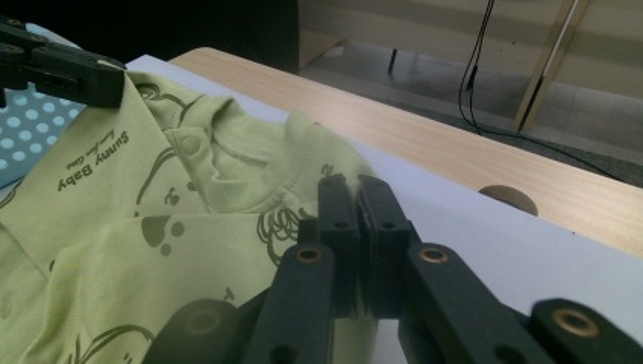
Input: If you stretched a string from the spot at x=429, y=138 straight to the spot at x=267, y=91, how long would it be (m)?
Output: Looks like 0.227 m.
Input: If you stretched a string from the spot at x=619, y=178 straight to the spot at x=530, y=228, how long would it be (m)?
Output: Looks like 1.237 m.
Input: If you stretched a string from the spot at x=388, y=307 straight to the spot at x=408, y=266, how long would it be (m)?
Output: Looks like 0.015 m.
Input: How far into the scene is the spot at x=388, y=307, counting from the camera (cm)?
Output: I'd estimate 7.7 cm.
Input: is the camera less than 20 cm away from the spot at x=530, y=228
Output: no
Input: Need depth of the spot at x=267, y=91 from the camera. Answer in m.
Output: 0.452 m.
